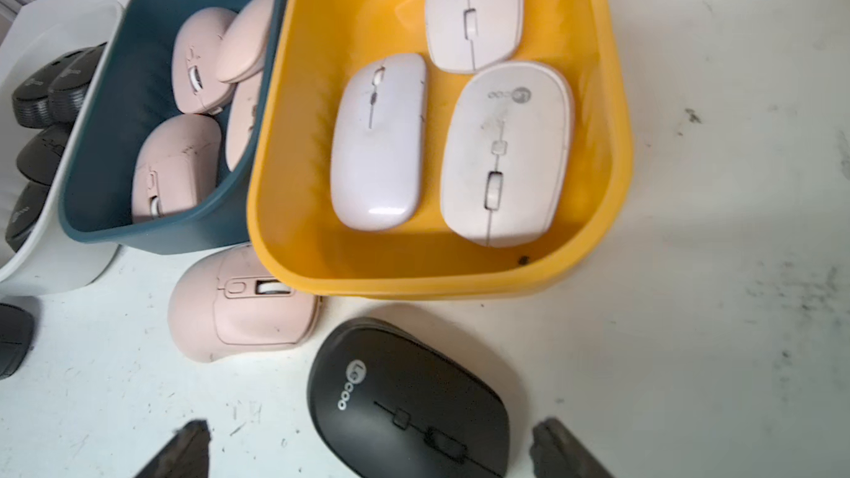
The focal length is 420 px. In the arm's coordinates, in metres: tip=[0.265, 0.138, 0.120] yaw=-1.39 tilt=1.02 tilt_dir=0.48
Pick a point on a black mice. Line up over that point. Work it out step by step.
Black mice: at (410, 420)
Going straight down, the gripper lands at: (468, 441)
Gap right in the image ~ -0.022 m
Gap up in the image ~ 0.007 m
Image right, in the arm's axes = (cos(yaw), sin(yaw)) = (cos(-1.39), sin(-1.39)) = (0.180, -0.984)
Image up, in the arm's axes = (-sin(yaw), cos(yaw)) = (0.984, 0.180)
Move = gap right * image right + gap up * image up = -0.022 * (0.180, -0.984) + 0.007 * (0.984, 0.180) = (0.003, 0.023) m
Goal = tip + move = (0.265, 0.138) + (0.003, 0.023) = (0.268, 0.161) m
Distance to move = sqrt(0.003**2 + 0.023**2) = 0.023 m
Lined up before the move (within 0.02 m)? 0.023 >= 0.02, so no
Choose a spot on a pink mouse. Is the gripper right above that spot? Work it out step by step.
Pink mouse: at (236, 311)
Going straight down, the gripper lands at: (468, 441)
Gap right in the image ~ -0.114 m
Gap up in the image ~ 0.055 m
Image right, in the arm's axes = (cos(yaw), sin(yaw)) = (cos(-1.39), sin(-1.39)) = (0.180, -0.984)
Image up, in the arm's axes = (-sin(yaw), cos(yaw)) = (0.984, 0.180)
Move = gap right * image right + gap up * image up = -0.114 * (0.180, -0.984) + 0.055 * (0.984, 0.180) = (0.034, 0.122) m
Goal = tip + move = (0.265, 0.138) + (0.034, 0.122) = (0.299, 0.260) m
Distance to move = sqrt(0.034**2 + 0.122**2) = 0.127 m
Lined up (within 0.02 m)? 0.127 >= 0.02, so no
